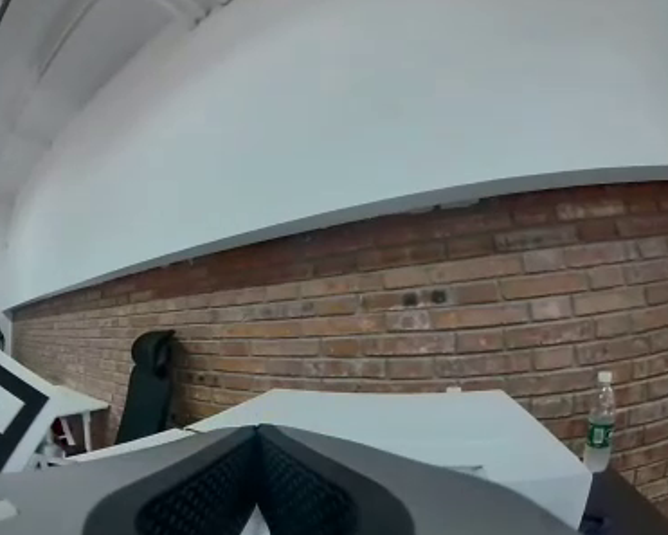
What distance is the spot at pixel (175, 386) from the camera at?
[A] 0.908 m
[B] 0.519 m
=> [A] 0.908 m
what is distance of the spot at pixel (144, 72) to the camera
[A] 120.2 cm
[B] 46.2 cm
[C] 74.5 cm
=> [A] 120.2 cm
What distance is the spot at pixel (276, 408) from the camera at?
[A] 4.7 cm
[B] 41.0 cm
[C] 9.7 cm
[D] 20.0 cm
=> [B] 41.0 cm
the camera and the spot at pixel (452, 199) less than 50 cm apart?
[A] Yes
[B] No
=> [B] No
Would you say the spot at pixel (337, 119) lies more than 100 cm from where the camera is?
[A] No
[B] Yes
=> [A] No
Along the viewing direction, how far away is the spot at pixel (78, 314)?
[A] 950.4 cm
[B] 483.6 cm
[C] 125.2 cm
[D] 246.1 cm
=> [C] 125.2 cm
